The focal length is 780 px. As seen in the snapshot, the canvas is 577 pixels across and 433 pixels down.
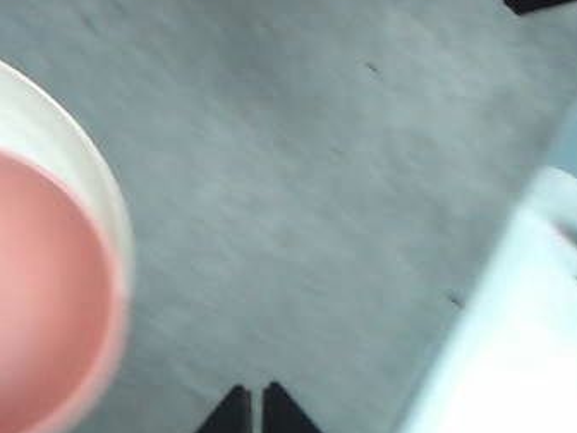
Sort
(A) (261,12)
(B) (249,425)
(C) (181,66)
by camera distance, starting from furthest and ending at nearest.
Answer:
(A) (261,12) > (C) (181,66) > (B) (249,425)

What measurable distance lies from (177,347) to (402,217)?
0.543ft

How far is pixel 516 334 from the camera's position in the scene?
446mm

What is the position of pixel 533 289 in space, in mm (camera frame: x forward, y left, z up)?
(469, -145, -43)

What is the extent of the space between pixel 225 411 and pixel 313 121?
1.198ft

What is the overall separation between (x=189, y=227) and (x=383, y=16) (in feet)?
0.786

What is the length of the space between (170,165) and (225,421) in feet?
1.004

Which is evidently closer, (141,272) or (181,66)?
(141,272)

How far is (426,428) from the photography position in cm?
39.0

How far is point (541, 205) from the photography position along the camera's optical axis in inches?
20.12

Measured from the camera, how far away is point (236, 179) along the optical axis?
16.38 inches

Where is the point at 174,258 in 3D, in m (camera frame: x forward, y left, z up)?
(0.377, 0.056, -0.021)

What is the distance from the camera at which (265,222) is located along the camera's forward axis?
1.350ft

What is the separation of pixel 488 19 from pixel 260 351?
0.348 m

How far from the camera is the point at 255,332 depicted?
0.377 metres

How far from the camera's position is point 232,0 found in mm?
484

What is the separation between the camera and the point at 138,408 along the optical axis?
1.097 feet

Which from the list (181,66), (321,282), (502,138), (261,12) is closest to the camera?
(321,282)

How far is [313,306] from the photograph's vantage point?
15.71 inches

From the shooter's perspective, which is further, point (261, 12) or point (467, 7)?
point (467, 7)

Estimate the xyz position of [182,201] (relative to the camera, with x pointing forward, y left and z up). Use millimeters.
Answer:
(395, 54, 7)

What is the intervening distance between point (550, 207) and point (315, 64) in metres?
0.179

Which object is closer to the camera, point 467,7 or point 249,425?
point 249,425
